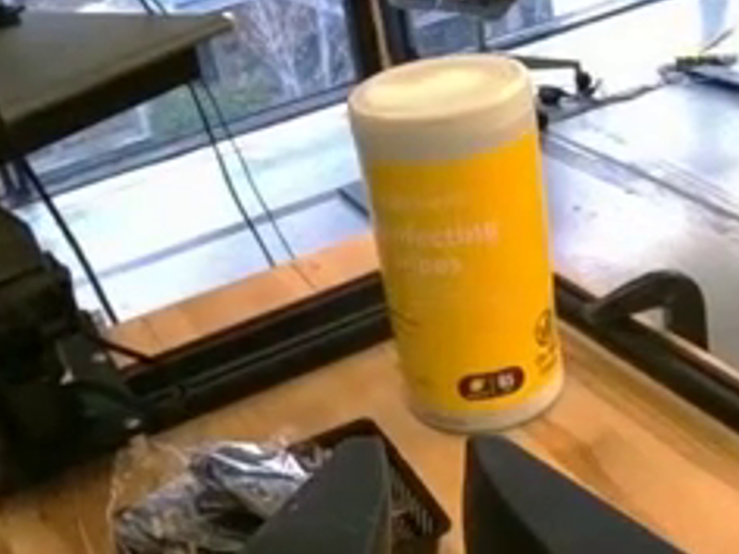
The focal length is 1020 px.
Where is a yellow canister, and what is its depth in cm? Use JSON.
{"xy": [443, 114], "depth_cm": 54.6}
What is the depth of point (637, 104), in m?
3.484
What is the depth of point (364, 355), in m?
0.753
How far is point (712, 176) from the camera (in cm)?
287.5
